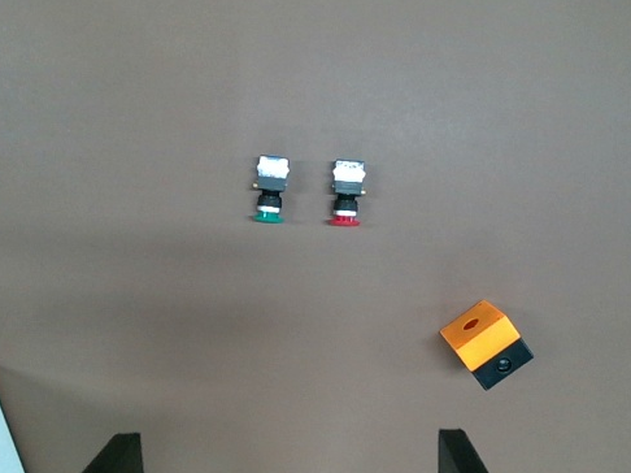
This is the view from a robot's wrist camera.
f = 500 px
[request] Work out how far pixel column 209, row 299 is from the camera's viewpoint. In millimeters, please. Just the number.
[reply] 643
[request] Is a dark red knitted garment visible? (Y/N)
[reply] N
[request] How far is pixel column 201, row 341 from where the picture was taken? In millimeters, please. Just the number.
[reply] 650
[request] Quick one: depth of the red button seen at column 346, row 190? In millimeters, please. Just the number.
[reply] 599
